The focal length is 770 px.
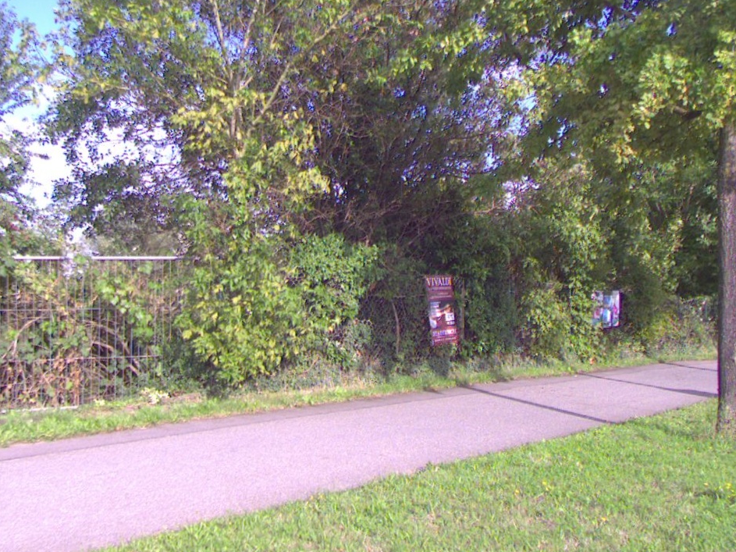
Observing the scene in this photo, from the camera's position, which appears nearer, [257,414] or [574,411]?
[257,414]

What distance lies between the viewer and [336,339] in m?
13.3

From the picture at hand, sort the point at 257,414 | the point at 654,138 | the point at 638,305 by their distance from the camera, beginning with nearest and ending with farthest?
the point at 257,414 → the point at 654,138 → the point at 638,305

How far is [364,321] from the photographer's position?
12.1 meters

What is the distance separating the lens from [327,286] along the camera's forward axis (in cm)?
1135

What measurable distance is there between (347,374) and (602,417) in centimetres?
352

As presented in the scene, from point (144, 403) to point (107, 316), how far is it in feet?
5.11

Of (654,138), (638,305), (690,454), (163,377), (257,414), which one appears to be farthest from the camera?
(638,305)

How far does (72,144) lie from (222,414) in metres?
5.14

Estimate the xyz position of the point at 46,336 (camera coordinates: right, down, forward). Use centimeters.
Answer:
(-407, 74, 939)

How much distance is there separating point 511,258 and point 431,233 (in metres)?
4.11

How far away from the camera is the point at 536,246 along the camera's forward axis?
52.8 feet

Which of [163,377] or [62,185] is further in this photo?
[62,185]

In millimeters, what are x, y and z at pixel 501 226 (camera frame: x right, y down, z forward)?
(2623, -928, 16078)

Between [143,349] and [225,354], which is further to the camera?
[143,349]

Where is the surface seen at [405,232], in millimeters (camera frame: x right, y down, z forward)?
(707, -830, 15827)

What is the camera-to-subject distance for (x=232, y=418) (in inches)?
341

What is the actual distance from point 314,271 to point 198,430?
3.72 meters

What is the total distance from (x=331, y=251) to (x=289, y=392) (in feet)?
7.54

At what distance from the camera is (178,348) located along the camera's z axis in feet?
31.8

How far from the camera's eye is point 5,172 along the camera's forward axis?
884cm

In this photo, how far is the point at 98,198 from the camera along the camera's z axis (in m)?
11.9

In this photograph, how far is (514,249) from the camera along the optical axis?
16.6 meters
